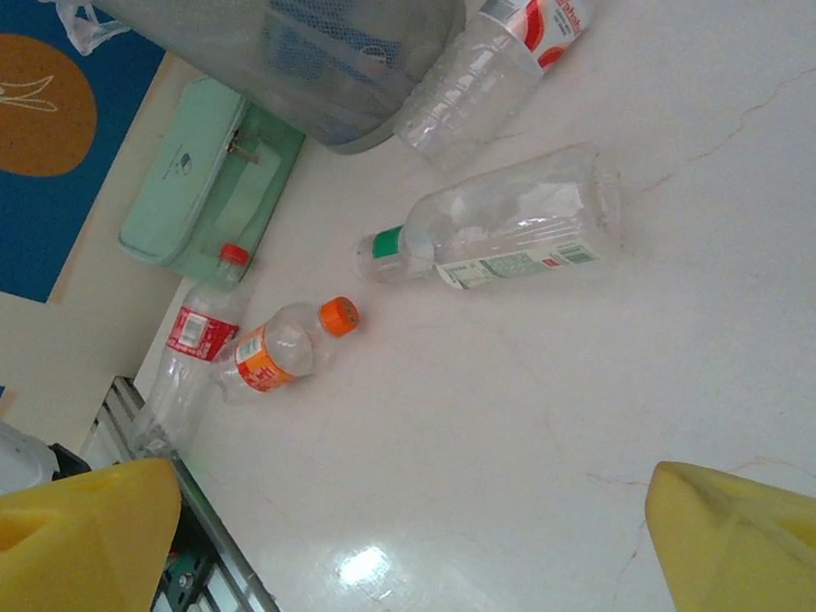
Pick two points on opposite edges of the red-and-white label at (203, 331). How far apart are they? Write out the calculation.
Actual size ≈ 4.4 cm
Edges: (195, 356), (209, 316)
Size in pixels = √((209 − 195)² + (356 − 316)²) = 42 px
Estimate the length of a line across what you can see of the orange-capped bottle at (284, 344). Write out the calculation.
Actual size ≈ 5.6 cm
Edges: (269, 321), (304, 375)
Size in pixels = √((304 − 269)² + (375 − 321)²) = 64 px
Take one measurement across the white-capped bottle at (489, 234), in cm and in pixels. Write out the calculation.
Actual size ≈ 6.6 cm
Edges: (476, 176), (500, 278)
Size in pixels = √((500 − 476)² + (278 − 176)²) = 105 px
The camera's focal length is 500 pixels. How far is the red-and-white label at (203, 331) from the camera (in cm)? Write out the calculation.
Depth = focal length × actual size / size in pixels = 500 × 4.4 / 42 = 52.4 cm
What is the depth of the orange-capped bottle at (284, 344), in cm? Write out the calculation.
Depth = focal length × actual size / size in pixels = 500 × 5.6 / 64 = 43.8 cm
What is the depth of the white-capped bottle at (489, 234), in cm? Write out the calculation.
Depth = focal length × actual size / size in pixels = 500 × 6.6 / 105 = 31.4 cm
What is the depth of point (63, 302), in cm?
68.2
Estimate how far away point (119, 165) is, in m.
0.681
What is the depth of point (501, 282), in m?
0.356
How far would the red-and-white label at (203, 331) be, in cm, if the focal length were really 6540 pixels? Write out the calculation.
Depth = focal length × actual size / size in pixels = 6540 × 4.4 / 42 = 685.1 cm
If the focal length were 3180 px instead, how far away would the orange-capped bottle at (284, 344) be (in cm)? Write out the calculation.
Depth = focal length × actual size / size in pixels = 3180 × 5.6 / 64 = 278.2 cm
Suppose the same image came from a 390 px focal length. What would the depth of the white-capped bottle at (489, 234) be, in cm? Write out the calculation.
Depth = focal length × actual size / size in pixels = 390 × 6.6 / 105 = 24.5 cm
